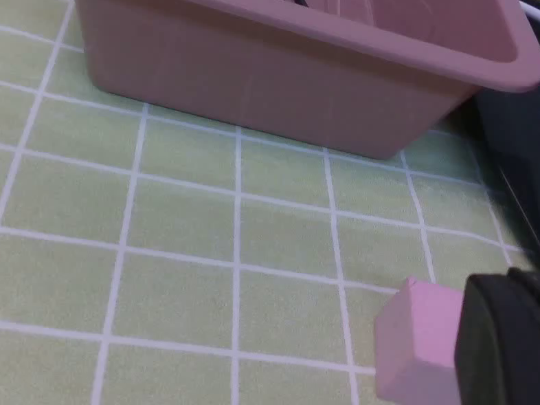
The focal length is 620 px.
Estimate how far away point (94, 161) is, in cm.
27.4
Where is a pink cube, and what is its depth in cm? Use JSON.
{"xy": [413, 343], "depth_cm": 22.6}
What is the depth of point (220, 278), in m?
0.25
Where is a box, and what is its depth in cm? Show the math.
Position in the image: (263, 68)
Endpoints: (82, 34), (534, 34)
Size in the image = 534 − 82 = 452 px
Real size ≈ 20.7 cm
Distance = focal length × real size / size in the image = 620 × 20.7 / 452 = 28.4 cm
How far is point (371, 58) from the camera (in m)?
0.26
